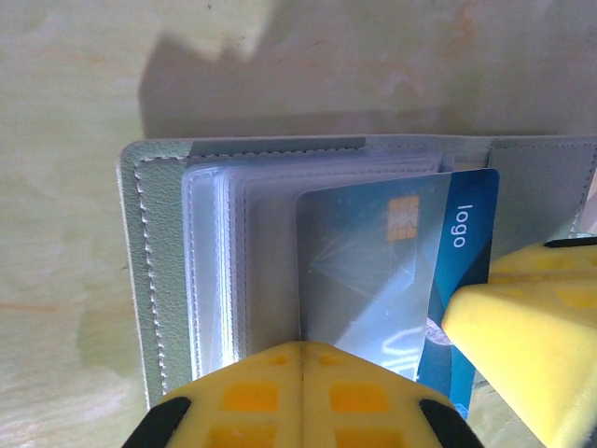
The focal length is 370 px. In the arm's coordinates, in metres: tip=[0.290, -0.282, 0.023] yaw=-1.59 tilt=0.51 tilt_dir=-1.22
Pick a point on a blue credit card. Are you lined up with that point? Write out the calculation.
Blue credit card: pixel (392, 252)
Going straight down, the gripper lands at: (302, 338)
Gap right in the image: about 0.023 m
Gap up in the image: about 0.021 m
Image right, in the arm's axes = (cos(yaw), sin(yaw)) = (cos(-1.59), sin(-1.59)) = (-0.019, -1.000)
Image up, in the arm's axes = (-sin(yaw), cos(yaw)) = (1.000, -0.019)
Move = gap right * image right + gap up * image up = 0.023 * (-0.019, -1.000) + 0.021 * (1.000, -0.019) = (0.021, -0.023) m
Goal = tip + move = (0.290, -0.282) + (0.021, -0.023) = (0.311, -0.305) m
Length of the move = sqrt(0.021^2 + (-0.023)^2) = 0.031 m
Lined up (within 0.02 m)? 0.031 >= 0.02, so no
